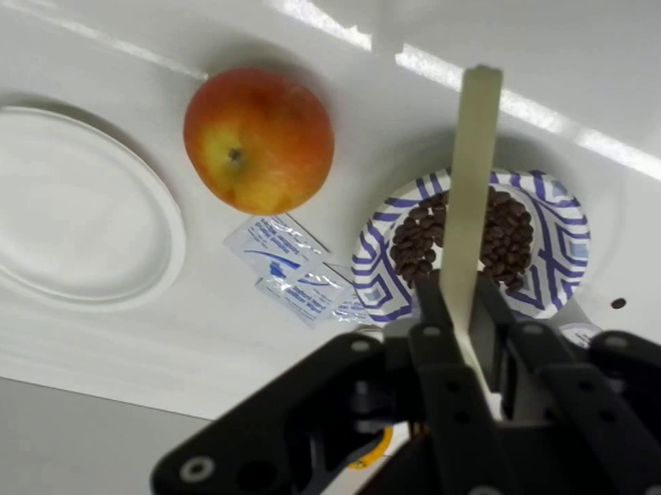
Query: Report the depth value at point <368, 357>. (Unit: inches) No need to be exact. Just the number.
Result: 5
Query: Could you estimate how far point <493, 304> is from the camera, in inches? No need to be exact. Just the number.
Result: 6
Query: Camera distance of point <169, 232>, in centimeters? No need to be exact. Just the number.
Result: 33
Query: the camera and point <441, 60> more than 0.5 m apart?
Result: No.
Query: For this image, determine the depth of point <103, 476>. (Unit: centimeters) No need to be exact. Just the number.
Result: 44
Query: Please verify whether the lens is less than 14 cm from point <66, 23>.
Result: No.
